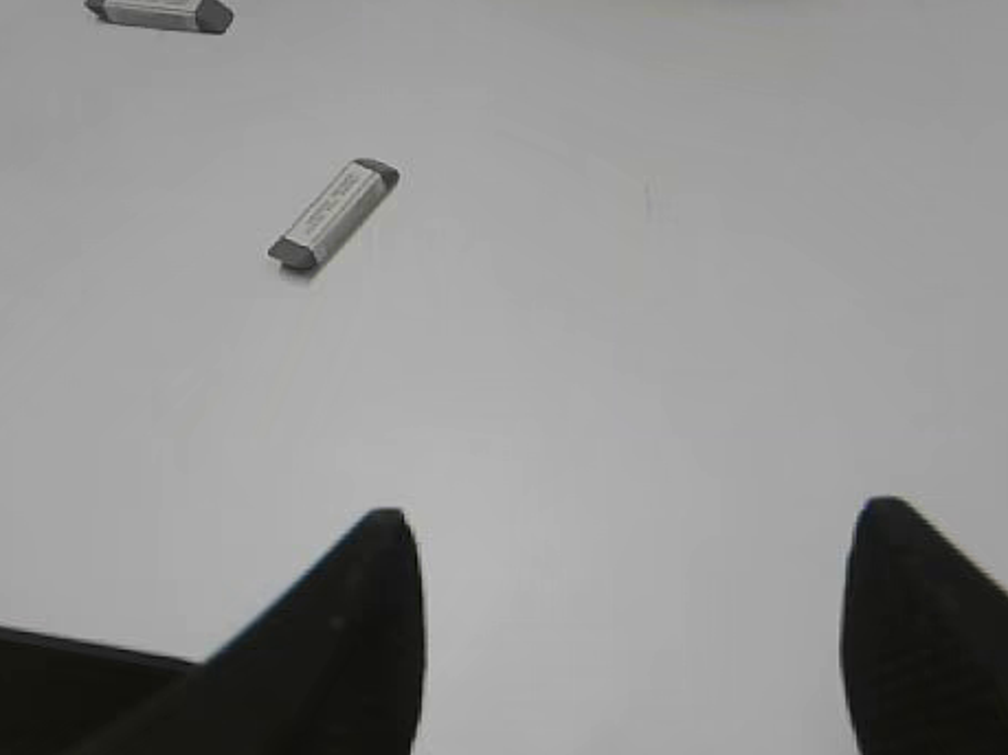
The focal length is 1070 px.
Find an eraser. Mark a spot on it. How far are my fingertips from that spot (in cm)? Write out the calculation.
Where the fingertips would meet: pixel (637, 589), depth ≈ 12.1 cm
Eraser: pixel (132, 7), depth ≈ 49.7 cm
Forward = object depth − fingertip depth = 49.7 − 12.1 = 37.6 cm
Right of the fingertips ≈ -23.4 cm
Down from the fingertips ≈ -18.8 cm
Straight-line distance = √(forward² + right² + down²) = √(37.6² + (-23.4)² + (-18.8)²) = 48.1 cm
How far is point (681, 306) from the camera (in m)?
0.410
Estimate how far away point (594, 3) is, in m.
0.505
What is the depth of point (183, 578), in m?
0.357
